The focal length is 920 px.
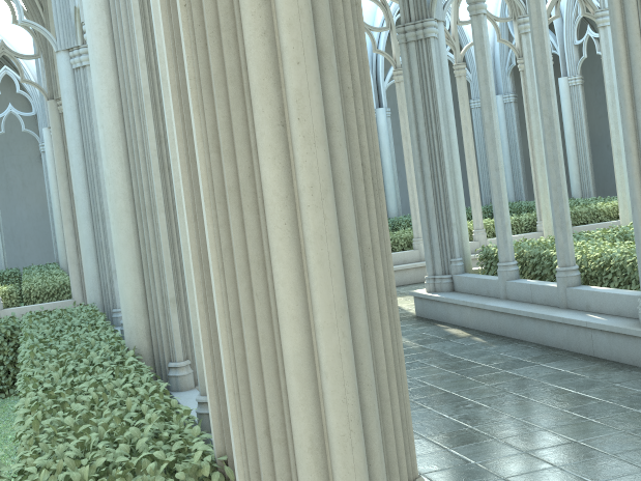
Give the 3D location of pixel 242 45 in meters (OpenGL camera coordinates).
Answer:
(-0.28, 0.69, -3.22)

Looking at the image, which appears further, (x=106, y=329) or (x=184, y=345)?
(x=106, y=329)

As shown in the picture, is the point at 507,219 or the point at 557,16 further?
the point at 557,16

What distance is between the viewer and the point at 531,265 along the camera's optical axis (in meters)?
11.5

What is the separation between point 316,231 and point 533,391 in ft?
17.9

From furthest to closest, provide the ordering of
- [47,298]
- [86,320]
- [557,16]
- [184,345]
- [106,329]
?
[557,16] → [47,298] → [86,320] → [106,329] → [184,345]

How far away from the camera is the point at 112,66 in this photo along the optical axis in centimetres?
686

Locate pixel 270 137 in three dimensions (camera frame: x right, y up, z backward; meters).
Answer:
(-0.17, 0.36, -3.20)

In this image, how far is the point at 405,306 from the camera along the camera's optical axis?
14.4 meters

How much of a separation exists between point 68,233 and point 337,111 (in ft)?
43.2

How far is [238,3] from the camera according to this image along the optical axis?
3218mm

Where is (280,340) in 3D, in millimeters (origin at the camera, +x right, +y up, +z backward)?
(-145, -356, -3283)

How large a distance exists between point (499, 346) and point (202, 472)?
7003 mm

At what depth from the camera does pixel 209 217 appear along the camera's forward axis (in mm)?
3331

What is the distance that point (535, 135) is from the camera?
1336 centimetres

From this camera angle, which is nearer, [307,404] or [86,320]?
[307,404]

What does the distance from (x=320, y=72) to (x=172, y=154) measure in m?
2.40

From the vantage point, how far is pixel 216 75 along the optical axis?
3.26 meters

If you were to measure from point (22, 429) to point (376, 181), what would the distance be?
251cm

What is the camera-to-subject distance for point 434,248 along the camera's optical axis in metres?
12.8

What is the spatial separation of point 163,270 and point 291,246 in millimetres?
3771

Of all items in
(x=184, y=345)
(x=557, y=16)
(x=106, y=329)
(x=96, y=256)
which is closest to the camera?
(x=184, y=345)

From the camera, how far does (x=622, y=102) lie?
27.5ft
